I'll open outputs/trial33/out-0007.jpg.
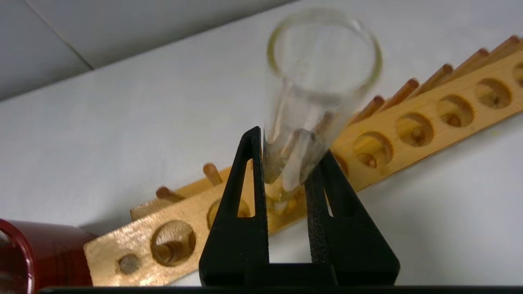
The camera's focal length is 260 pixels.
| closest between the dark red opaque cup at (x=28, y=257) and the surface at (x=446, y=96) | The dark red opaque cup at (x=28, y=257) |
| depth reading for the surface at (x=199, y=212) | 5.3 inches |
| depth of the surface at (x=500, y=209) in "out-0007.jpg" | 8.8 inches |
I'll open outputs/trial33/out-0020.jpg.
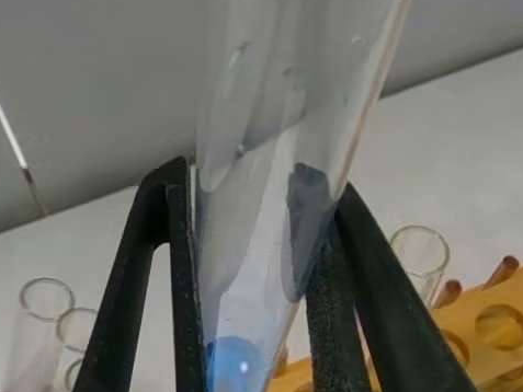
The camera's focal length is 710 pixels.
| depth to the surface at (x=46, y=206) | 17.7 inches |
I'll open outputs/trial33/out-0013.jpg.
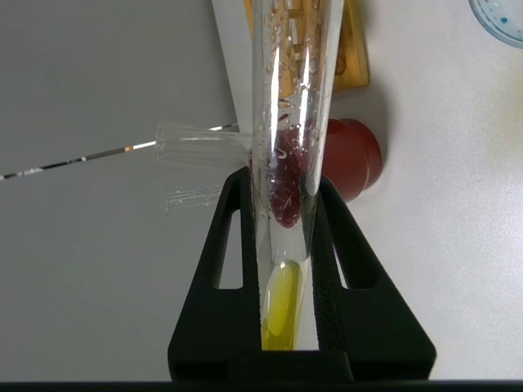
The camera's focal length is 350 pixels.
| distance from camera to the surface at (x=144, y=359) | 17.0 inches |
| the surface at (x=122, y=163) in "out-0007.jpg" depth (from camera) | 9.3 inches |
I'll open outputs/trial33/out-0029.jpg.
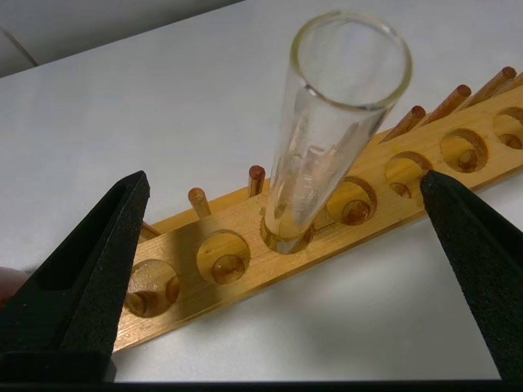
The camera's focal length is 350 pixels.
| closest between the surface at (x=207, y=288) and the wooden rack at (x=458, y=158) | The surface at (x=207, y=288) |
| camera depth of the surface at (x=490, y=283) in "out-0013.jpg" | 10.6 inches |
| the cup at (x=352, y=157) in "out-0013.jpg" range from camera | 11.3 inches |
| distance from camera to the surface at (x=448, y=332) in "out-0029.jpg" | 8.6 inches |
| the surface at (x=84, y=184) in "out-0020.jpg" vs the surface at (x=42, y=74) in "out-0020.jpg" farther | The surface at (x=84, y=184) in "out-0020.jpg" |
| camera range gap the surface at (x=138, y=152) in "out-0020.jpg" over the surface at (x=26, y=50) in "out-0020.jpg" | 3.9 inches |
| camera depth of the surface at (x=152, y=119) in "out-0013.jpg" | 16.4 inches |
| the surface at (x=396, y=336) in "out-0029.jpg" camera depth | 8.5 inches |
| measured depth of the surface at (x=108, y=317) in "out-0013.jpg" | 15.8 inches |
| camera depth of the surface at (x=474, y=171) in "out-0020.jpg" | 18.4 inches |
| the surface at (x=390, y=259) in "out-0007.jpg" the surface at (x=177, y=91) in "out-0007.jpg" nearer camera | The surface at (x=390, y=259) in "out-0007.jpg" |
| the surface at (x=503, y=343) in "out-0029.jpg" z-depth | 3.2 inches |
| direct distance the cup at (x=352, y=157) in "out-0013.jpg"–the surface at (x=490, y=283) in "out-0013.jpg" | 5.5 inches |
